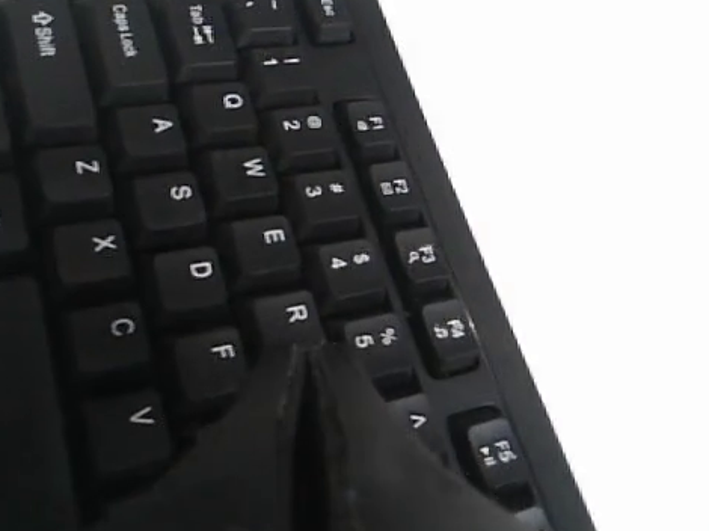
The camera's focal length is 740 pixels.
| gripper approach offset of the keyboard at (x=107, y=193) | 0.056 m |
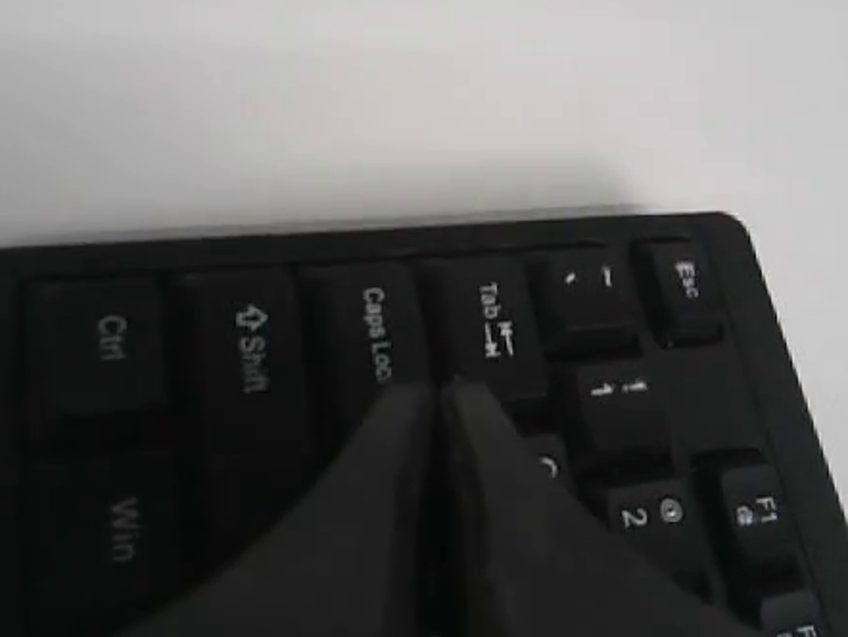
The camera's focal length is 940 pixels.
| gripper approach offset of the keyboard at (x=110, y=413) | 0.008 m |
